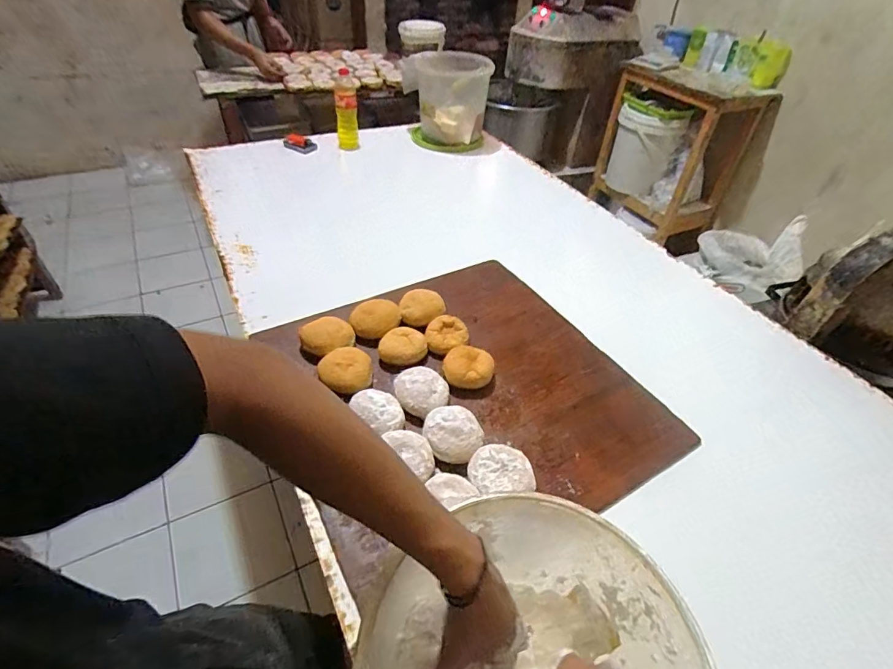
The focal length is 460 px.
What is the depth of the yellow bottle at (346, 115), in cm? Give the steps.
Opposite edges: (344, 88), (349, 151)
Real size ~ 20.1 cm
Size in pixels = sqrt((349 - 344)**2 + (151 - 88)**2) = 63 px
Distance from the camera = focal length * real size / size in pixels = 460 * 20.1 / 63 = 146.8 cm
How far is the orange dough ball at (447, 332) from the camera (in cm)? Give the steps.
Opposite edges: (428, 348), (467, 328)
Real size ~ 8.2 cm
Size in pixels = sqrt((467 - 428)**2 + (348 - 328)**2) = 44 px
Distance from the camera = focal length * real size / size in pixels = 460 * 8.2 / 44 = 85.7 cm
